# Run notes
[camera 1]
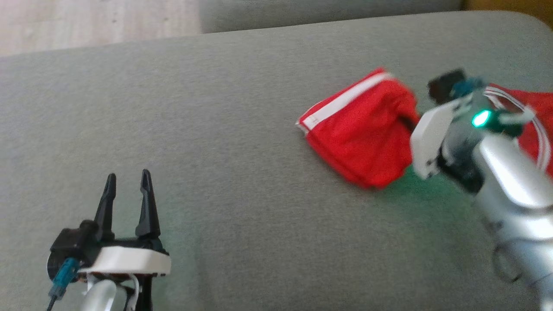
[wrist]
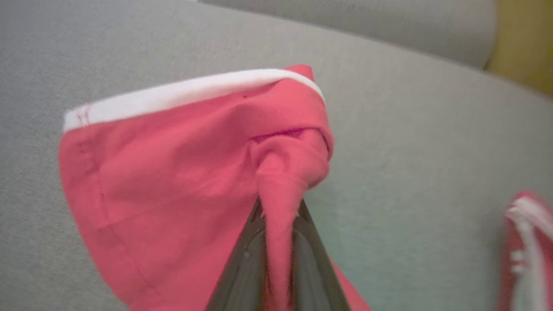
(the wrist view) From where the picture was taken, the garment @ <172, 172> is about 15.0 centimeters away.
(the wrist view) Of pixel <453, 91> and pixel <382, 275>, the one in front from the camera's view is pixel <382, 275>.
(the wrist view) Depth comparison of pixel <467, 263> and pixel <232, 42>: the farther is pixel <232, 42>.
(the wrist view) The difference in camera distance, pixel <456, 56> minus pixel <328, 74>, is 11.1 centimeters.
